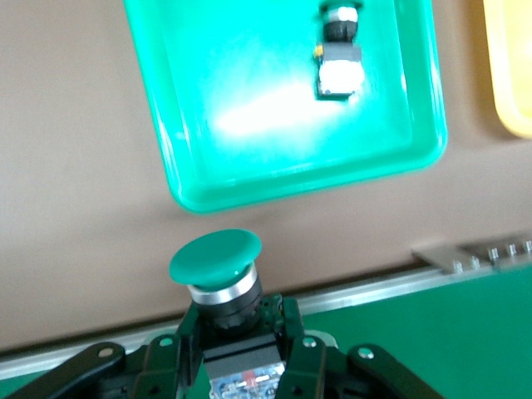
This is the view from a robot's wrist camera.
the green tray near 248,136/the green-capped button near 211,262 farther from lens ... The green tray.
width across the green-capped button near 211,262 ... 1.6 in.
